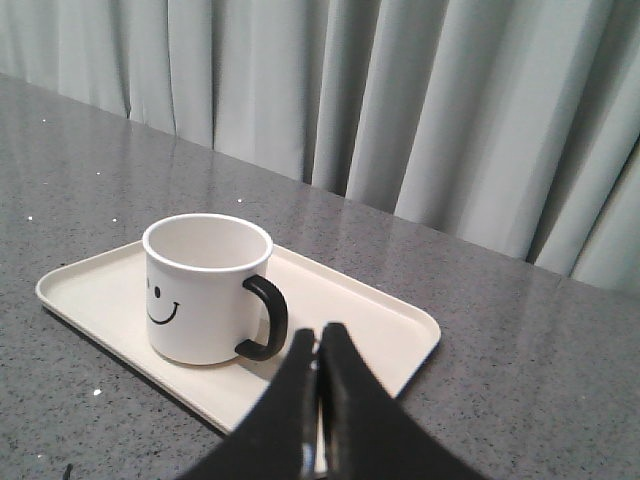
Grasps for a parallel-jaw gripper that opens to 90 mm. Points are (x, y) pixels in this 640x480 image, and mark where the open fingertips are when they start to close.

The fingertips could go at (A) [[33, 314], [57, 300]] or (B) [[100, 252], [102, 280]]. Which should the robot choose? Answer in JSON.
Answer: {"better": "B", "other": "off_balance"}

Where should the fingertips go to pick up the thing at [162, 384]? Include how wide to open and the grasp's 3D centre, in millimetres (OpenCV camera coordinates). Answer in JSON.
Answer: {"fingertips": [[22, 312], [71, 305]], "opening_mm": 34, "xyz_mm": [-217, 65, 399]}

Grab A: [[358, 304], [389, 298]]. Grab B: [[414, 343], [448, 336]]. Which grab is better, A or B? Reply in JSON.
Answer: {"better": "A", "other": "slips"}

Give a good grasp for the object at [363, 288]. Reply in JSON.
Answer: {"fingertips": [[395, 327], [460, 345]]}

